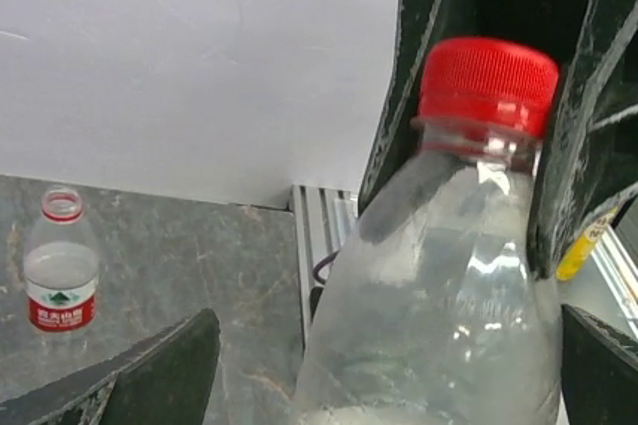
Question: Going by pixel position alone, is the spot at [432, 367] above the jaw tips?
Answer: no

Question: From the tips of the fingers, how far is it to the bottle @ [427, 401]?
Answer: 1.4 inches

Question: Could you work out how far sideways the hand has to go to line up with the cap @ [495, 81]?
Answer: 0.9 inches right

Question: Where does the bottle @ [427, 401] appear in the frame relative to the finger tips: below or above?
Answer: below

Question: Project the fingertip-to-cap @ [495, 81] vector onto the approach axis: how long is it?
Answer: 0.9 inches

